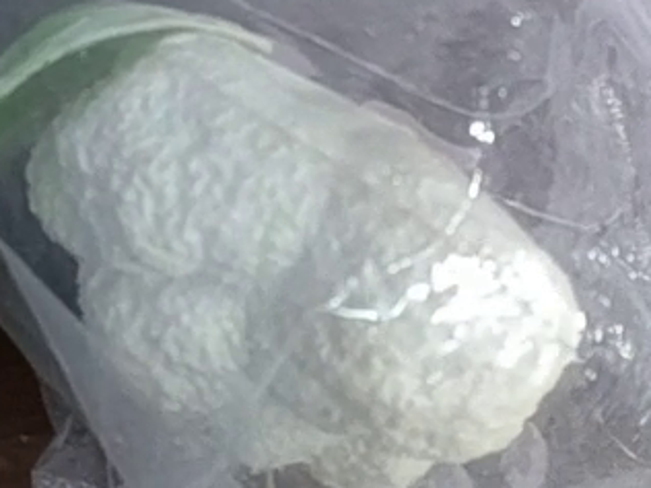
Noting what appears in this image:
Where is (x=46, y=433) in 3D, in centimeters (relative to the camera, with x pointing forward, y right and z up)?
(15.5, -6.6, -4.7)

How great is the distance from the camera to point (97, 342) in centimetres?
8.2

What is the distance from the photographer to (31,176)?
0.086m

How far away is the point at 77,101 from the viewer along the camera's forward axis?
0.083 metres

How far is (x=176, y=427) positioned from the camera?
79mm

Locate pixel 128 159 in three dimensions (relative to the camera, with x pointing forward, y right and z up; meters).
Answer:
(0.079, -0.023, 0.010)

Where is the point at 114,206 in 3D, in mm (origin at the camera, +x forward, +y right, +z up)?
(80, -25, 4)

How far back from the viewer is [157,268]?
7.9 centimetres

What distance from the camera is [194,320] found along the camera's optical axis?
0.077 m

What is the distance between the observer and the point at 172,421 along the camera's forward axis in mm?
79

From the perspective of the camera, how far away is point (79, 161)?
0.266 ft

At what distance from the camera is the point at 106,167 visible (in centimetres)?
8.0
